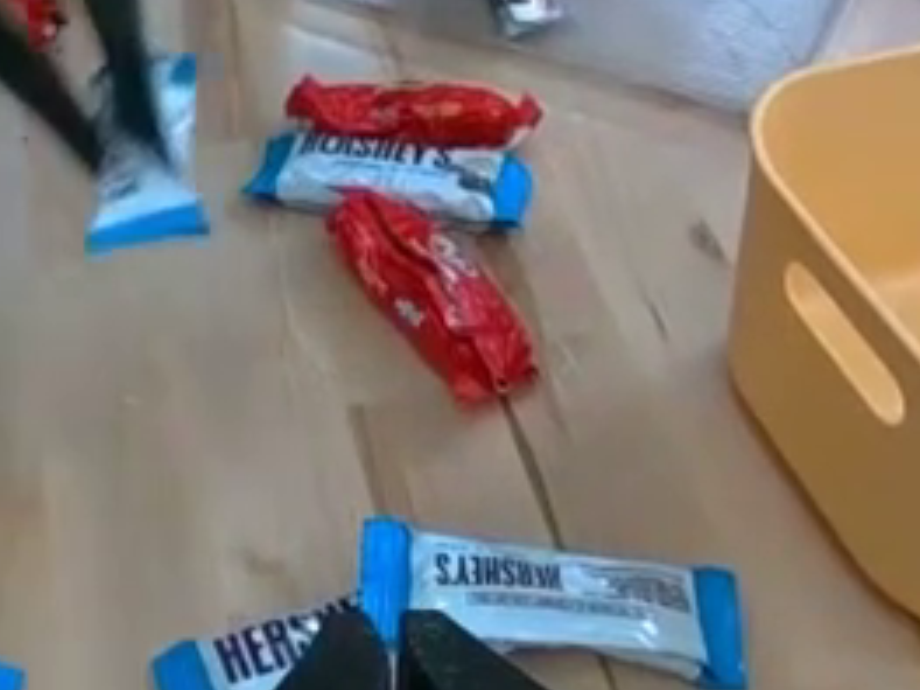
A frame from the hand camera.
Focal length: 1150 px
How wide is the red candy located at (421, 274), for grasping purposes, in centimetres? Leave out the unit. 3.0
